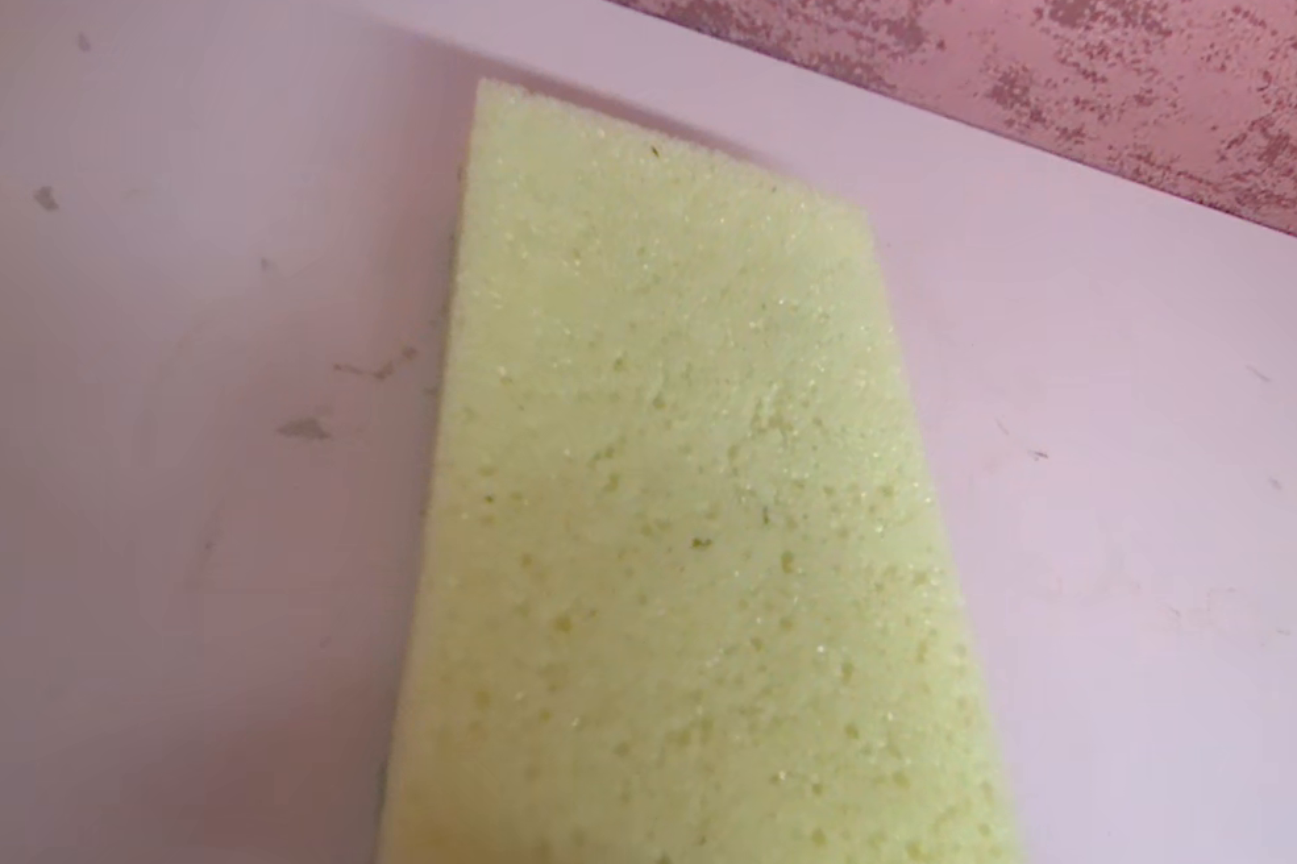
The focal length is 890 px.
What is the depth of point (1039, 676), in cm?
14.8
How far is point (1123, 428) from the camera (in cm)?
19.9
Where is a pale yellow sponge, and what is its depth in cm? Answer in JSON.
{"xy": [694, 743], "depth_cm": 9.8}
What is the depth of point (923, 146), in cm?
23.2
